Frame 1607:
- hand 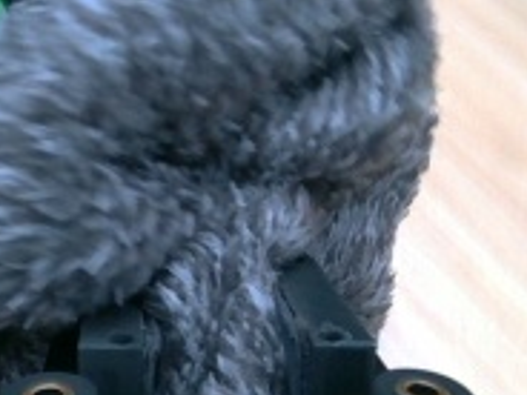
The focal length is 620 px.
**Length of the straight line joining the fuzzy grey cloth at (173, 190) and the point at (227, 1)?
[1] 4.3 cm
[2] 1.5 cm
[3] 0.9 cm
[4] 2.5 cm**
[4] 2.5 cm

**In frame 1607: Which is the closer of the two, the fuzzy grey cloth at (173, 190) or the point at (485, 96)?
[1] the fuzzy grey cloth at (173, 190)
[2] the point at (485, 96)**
[1] the fuzzy grey cloth at (173, 190)

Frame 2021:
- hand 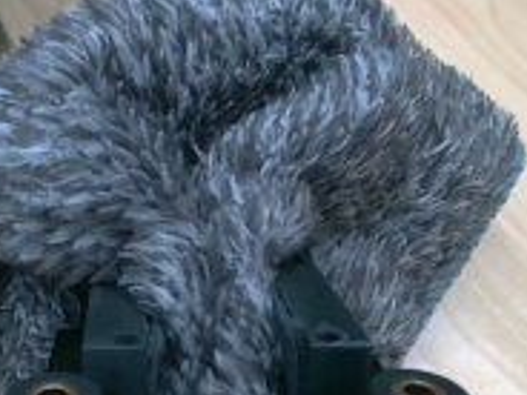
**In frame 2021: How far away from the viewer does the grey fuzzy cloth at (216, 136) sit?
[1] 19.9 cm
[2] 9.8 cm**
[2] 9.8 cm

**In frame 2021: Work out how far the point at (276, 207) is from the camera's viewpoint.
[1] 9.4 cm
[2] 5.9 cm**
[1] 9.4 cm

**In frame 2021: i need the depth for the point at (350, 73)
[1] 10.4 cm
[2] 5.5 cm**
[1] 10.4 cm

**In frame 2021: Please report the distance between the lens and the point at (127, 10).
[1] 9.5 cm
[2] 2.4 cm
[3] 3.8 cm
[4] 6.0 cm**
[1] 9.5 cm

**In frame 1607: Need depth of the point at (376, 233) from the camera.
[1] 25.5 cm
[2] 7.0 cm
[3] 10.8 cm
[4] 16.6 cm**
[3] 10.8 cm

